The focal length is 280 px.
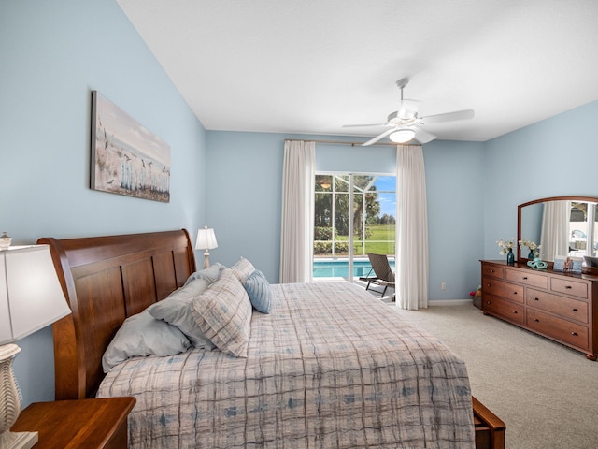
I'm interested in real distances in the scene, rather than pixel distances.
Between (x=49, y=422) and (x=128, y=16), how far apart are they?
2346mm

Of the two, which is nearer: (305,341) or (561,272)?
(305,341)

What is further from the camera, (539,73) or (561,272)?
(561,272)

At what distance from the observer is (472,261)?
16.0 feet

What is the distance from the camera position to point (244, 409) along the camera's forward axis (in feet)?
4.25

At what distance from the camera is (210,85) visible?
9.64 feet

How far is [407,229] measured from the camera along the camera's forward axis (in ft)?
15.0

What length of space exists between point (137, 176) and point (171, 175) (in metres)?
0.78

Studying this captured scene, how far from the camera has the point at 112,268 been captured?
1572 millimetres

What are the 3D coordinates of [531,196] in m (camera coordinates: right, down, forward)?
(3.38, -0.40, 4.07)

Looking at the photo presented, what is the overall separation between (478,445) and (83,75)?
2.78 meters

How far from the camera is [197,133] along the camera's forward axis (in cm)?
382

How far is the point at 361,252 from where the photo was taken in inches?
190

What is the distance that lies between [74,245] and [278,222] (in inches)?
127

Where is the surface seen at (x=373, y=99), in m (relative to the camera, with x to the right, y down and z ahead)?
(0.86, -1.45, 3.24)

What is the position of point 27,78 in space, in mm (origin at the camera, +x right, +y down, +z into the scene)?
(-1078, -581, 1111)

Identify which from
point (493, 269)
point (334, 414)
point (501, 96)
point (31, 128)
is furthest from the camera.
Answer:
point (493, 269)

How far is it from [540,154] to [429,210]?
162cm

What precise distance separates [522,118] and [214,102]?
407 centimetres

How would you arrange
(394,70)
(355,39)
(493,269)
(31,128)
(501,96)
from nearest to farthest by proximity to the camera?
(31,128), (355,39), (394,70), (501,96), (493,269)

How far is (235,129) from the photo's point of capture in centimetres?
430

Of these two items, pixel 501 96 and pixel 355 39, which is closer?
pixel 355 39

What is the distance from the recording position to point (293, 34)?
212 cm
